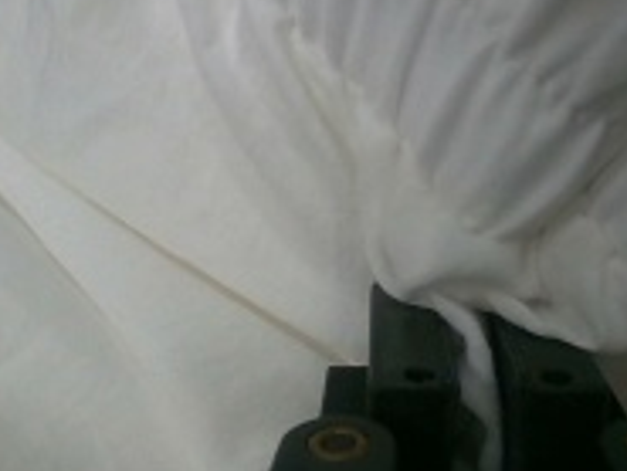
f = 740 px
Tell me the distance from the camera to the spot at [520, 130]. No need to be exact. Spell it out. Eight centimetres.
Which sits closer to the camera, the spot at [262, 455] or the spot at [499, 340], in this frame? The spot at [499, 340].
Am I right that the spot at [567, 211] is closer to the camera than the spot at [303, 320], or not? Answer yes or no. Yes.
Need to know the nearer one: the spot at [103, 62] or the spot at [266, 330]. The spot at [266, 330].
